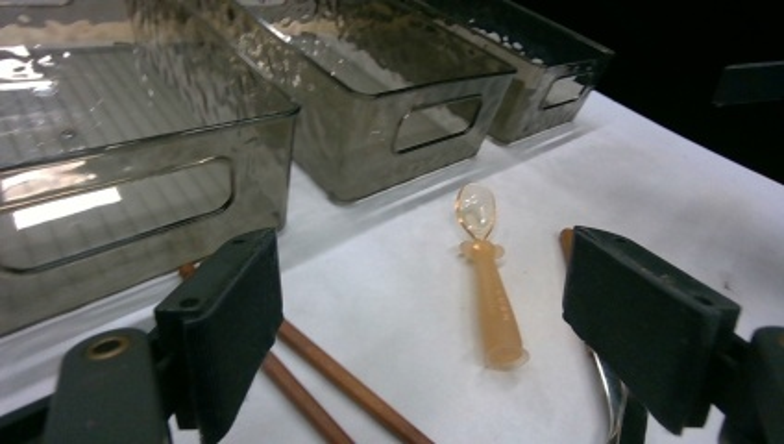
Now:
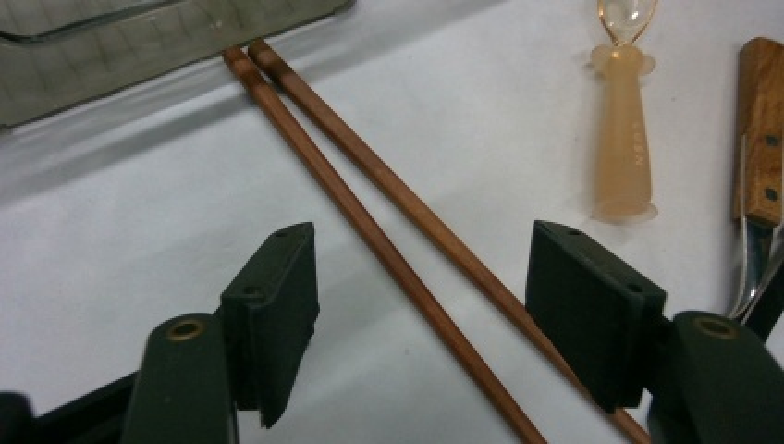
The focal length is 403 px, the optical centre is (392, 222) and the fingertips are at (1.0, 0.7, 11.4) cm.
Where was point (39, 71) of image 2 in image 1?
[11, 296]
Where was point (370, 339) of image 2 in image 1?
out of view
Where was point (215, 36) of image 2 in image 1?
[173, 256]
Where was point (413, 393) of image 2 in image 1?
out of view
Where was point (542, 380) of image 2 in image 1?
out of view
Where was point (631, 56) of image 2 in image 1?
[486, 247]
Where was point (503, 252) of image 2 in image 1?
[422, 406]
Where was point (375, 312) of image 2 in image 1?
out of view
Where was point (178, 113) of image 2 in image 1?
[134, 319]
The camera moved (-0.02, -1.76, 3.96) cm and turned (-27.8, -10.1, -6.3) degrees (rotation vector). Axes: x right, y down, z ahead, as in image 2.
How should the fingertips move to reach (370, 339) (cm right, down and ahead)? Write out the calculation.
Match in image 1: out of view, so can't triangulate
Estimated depth ≈ 13.1 cm
Right of the camera = (x − centre x) × depth / focal length = (370 − 392) × 13.1 / 403 = -0.7 cm
Down from the camera = (y − centre y) × depth / focal length = (339 − 222) × 13.1 / 403 = 3.8 cm
From the fingertips = (right, down, depth) − fingertips = (-0.7, 3.8, 13.1) − (1.0, 0.7, 11.4) = (-1.7, 3.1, 1.7) cm
Between the fingers? no
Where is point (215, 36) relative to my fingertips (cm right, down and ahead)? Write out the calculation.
Match in image 1: (173, 256)
Lens distortion: small
Without the rotation = (173, 256) rotated by (27.8, 10.1, 6.3) degrees = (252, 35)
Parallax in x = 252 − 215 = 37 px
Pixels from centre = 252 − 392 = -140 px
Depth = (focal length × move right − pixels from centre × move ahead) / parallax = (403 × (-0.02) − (-140) × 3.96) / 37 = (-8.06 − (-554.4)) / 37 = 546.34 / 37 = 14.8 cm
Right of the camera = (x − centre x) × depth / focal length = (215 − 392) × 14.8 / 403 = -6.5 cm
Down from the camera = (y − centre y) × depth / focal length = (36 − 222) × 14.8 / 403 = -6.8 cm
From the fingertips = (right, down, depth) − fingertips = (-6.5, -6.8, 14.8) − (1.0, 0.7, 11.4) = (-7.5, -7.5, 3.4) cm
Between the fingers? no
